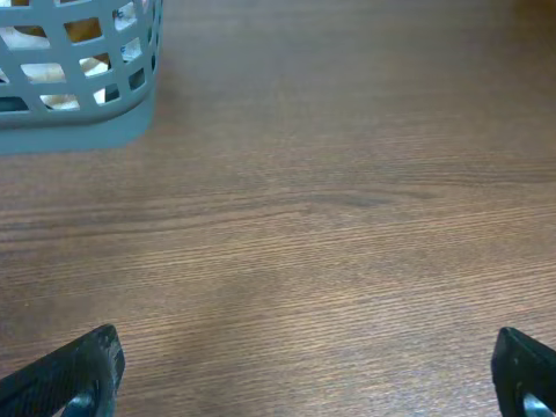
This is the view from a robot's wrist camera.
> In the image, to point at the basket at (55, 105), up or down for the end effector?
Up.
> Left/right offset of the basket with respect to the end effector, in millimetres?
172 millimetres to the left.
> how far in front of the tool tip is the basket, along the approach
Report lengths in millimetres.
Approximately 184 millimetres.
